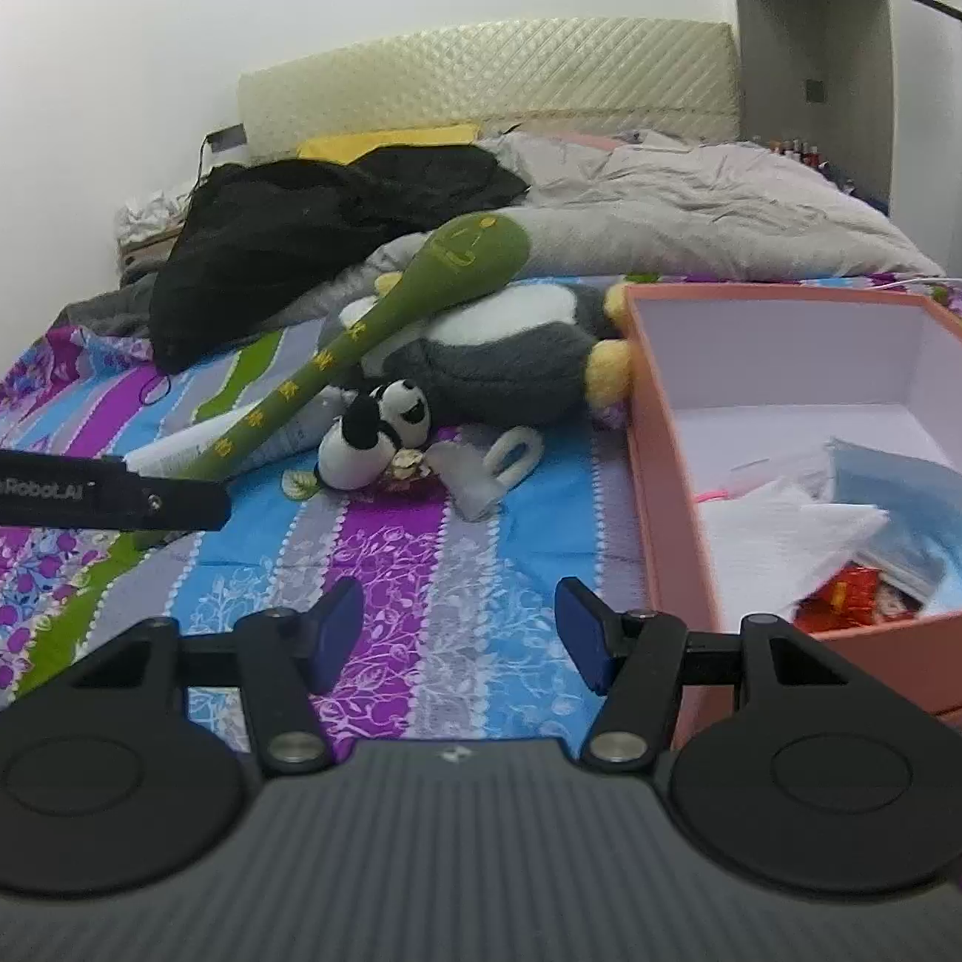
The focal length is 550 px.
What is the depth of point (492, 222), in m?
0.461
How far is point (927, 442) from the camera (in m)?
0.365
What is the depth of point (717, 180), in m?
0.933
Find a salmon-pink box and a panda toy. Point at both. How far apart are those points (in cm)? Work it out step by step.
Salmon-pink box: pixel (744, 372), depth: about 43.5 cm
Panda toy: pixel (385, 419), depth: about 42.9 cm
Gap in the image plane: about 31.1 cm
Depth gap = 43.5 - 42.9 = 0.6 cm
Straight-line distance = sqrt(gap in the image plane^2 + depth gap^2) = sqrt(31.1^2 + 0.6^2) = 31.1 cm
